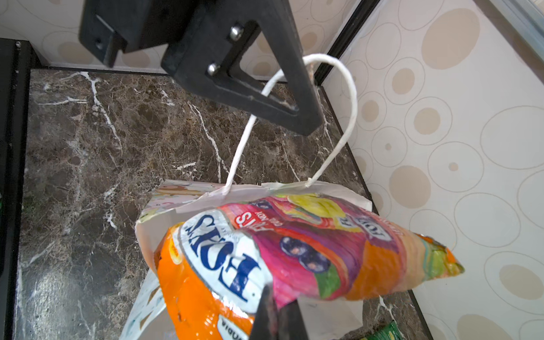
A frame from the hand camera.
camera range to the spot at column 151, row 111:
49 cm.
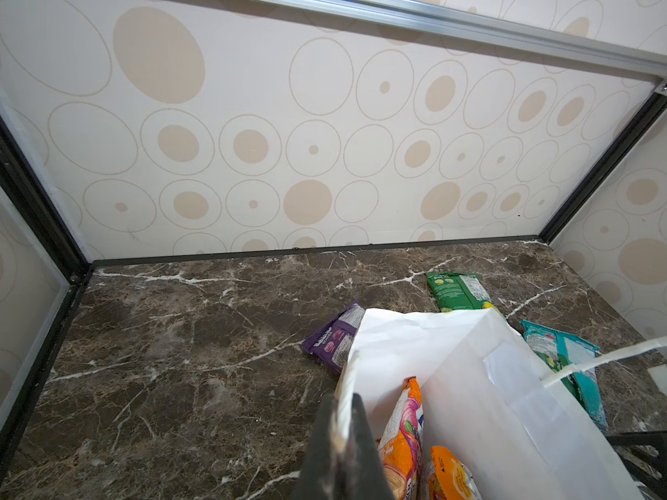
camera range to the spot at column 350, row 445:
7 cm.
